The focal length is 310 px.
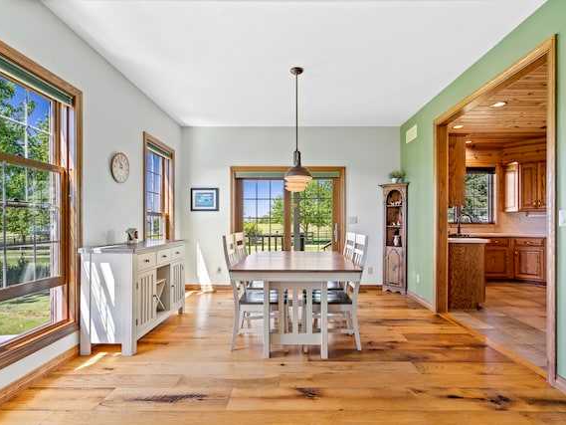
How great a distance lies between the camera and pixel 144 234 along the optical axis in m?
3.83

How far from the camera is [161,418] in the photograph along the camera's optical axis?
1.83 metres

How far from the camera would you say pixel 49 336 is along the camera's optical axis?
237 cm

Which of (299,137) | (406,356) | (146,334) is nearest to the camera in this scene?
(406,356)

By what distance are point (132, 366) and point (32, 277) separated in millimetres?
996

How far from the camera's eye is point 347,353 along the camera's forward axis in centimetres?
260

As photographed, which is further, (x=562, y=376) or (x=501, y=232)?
(x=501, y=232)

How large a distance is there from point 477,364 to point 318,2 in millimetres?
2978

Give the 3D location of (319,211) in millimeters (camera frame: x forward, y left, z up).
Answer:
(5188, -631, 17)

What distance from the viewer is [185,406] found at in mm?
1939

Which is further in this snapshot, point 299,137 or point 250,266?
point 299,137

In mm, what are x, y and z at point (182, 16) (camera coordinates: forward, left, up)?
(2339, 747, 1466)

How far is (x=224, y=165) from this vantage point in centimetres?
509

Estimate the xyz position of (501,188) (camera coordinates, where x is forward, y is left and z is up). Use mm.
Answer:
(5696, -4186, 456)

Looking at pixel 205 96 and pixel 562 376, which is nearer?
pixel 562 376

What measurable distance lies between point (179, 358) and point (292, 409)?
116cm

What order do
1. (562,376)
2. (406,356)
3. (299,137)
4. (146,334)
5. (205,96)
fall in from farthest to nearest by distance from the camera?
(299,137)
(205,96)
(146,334)
(406,356)
(562,376)

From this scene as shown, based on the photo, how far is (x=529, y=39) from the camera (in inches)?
87.3

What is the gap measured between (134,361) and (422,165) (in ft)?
12.9

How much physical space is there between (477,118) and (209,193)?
413 centimetres

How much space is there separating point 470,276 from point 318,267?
91.5 inches

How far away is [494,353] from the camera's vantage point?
2.55 m

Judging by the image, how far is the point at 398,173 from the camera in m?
4.73
